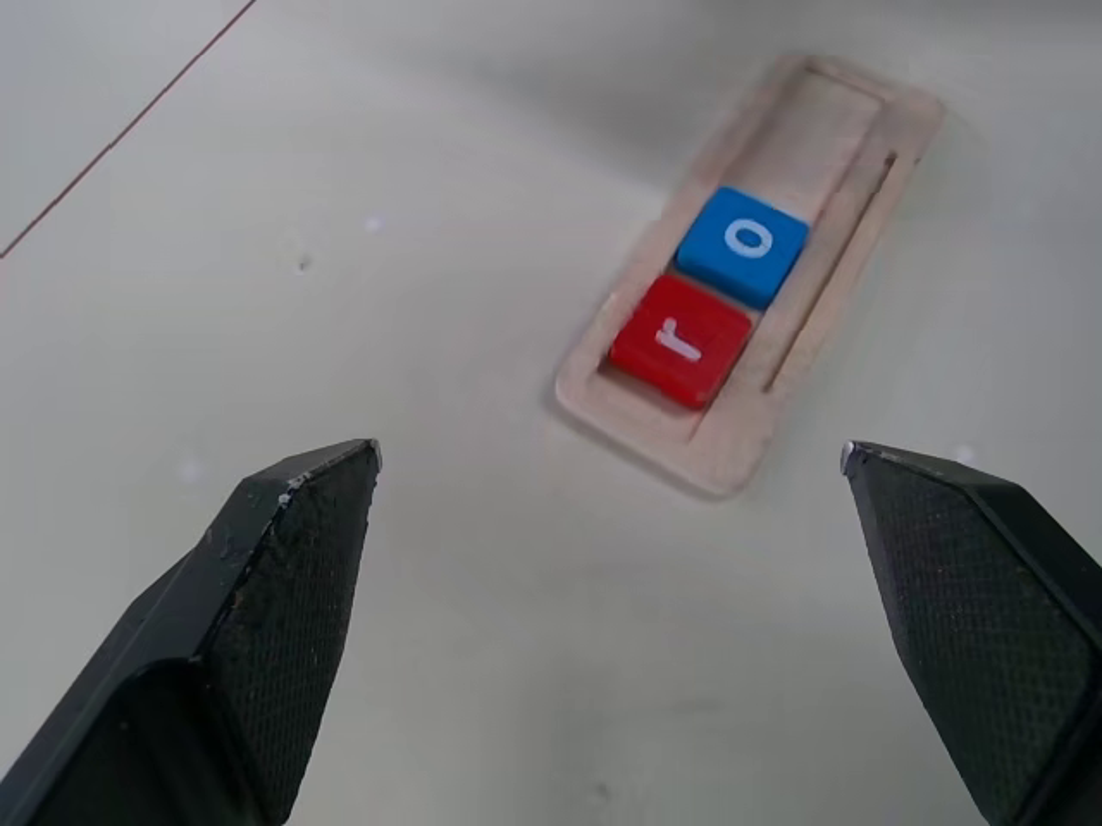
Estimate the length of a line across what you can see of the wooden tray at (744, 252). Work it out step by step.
Actual size ≈ 6.2 cm
Opposite edges: (664, 206), (842, 308)
Apparent size = sqrt((842 - 664)^2 + (308 - 206)^2) = 205 px
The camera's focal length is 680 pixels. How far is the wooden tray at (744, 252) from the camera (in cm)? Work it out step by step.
Distance = focal length * actual size / apparent size = 680 * 6.2 / 205 = 20.6 cm
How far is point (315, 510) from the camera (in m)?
0.078
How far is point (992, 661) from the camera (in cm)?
6.9
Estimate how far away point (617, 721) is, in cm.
15.5
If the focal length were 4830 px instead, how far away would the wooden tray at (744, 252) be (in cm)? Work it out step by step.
Distance = focal length * actual size / apparent size = 4830 * 6.2 / 205 = 146.1 cm
